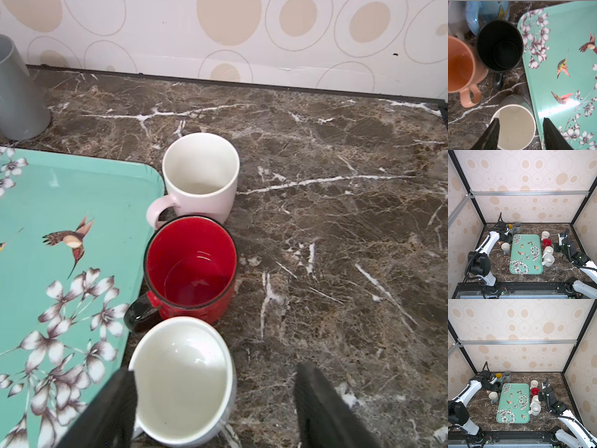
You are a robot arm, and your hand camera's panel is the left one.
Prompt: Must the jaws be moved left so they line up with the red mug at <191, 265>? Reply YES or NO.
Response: YES.

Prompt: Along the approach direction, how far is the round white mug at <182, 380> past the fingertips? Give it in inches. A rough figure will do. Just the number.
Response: 4

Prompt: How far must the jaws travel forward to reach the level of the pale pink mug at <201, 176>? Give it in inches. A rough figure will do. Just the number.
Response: 11

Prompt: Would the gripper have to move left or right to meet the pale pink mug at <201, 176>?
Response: left

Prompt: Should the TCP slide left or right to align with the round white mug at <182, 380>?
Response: left

